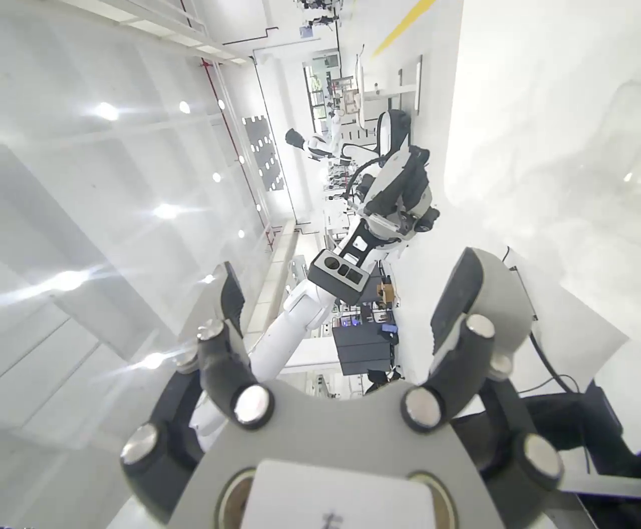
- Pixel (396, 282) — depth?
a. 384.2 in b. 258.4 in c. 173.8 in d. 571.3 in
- c
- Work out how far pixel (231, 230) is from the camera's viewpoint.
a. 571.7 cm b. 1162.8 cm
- a
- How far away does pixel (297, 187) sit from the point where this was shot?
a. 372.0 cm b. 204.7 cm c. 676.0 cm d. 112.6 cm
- c
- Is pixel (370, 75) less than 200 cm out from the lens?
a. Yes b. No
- b
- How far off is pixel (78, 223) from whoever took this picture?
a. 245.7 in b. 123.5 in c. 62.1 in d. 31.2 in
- b
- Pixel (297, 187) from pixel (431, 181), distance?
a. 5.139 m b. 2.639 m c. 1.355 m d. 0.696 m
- a
